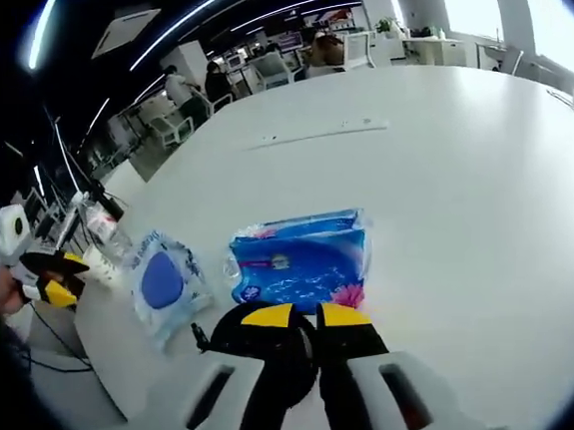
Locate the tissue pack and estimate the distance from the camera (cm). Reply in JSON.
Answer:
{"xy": [300, 260], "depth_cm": 19.4}

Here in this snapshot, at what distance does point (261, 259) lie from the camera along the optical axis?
206mm

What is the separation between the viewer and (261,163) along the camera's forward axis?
14.96 inches

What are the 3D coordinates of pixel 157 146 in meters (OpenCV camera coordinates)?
(-3.042, -1.562, 4.038)

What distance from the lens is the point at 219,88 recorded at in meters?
2.500

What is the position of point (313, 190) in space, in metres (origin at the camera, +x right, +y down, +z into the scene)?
(0.035, -0.033, 0.275)

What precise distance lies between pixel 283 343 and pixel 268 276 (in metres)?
0.133

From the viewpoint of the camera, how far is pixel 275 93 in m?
0.768

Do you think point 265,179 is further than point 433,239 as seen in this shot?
Yes

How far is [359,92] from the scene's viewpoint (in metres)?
0.483

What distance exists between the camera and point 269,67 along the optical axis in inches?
83.14

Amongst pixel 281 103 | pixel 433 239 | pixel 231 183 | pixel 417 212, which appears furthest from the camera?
pixel 281 103

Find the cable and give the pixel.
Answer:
(60, 370)

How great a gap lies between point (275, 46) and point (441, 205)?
9.537 feet

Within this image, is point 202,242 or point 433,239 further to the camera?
point 202,242

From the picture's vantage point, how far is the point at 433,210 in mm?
186

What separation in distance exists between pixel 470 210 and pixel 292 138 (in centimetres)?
33.7

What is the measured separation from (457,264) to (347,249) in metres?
0.107

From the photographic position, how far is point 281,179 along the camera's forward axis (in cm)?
32.0
